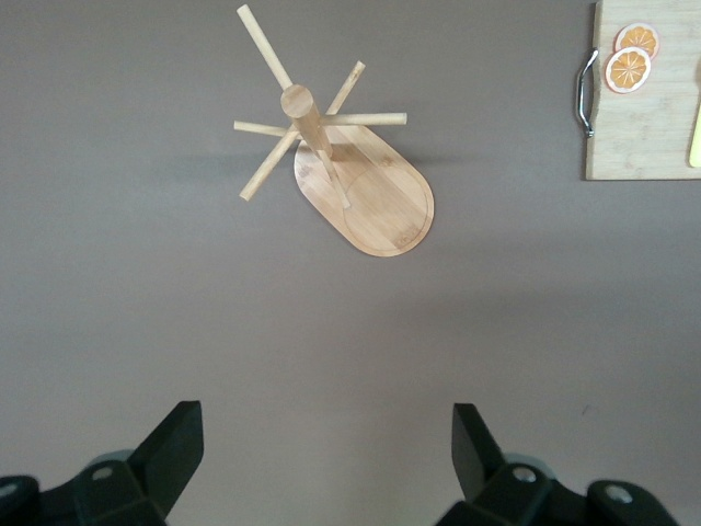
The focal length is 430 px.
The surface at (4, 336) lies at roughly 63.4 cm from the camera.
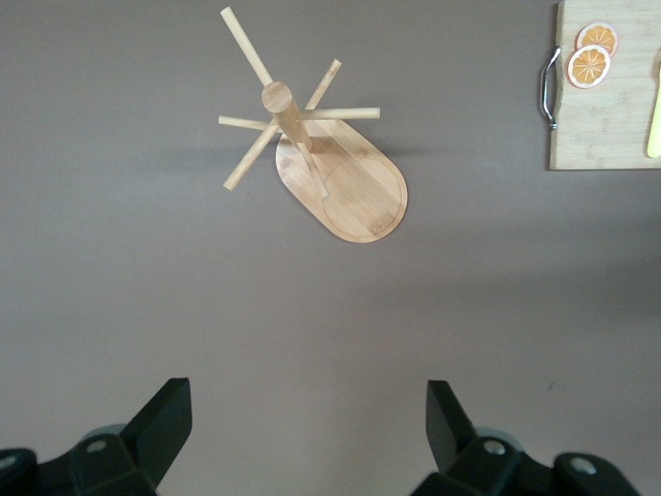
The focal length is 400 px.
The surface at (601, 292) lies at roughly 63.5 cm from the camera.
